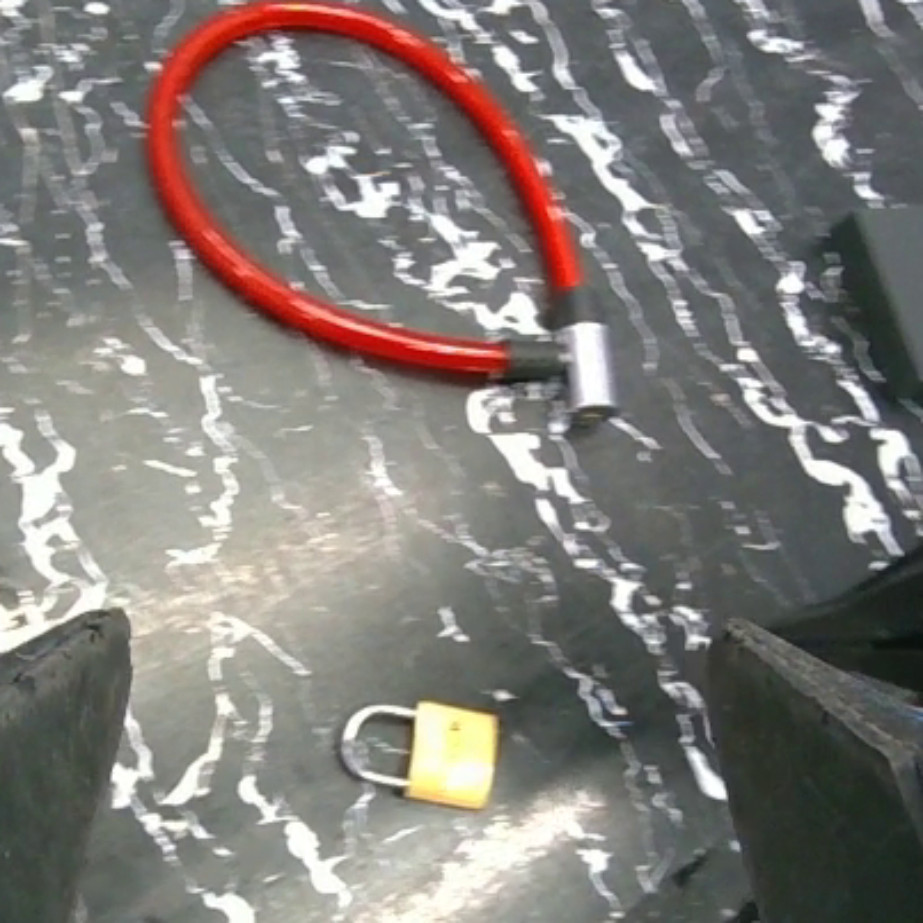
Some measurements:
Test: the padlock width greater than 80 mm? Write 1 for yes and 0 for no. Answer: 0
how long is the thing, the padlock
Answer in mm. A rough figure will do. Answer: 59 mm
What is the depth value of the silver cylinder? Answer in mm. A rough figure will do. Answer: 438 mm
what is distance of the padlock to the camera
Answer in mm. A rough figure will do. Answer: 377 mm
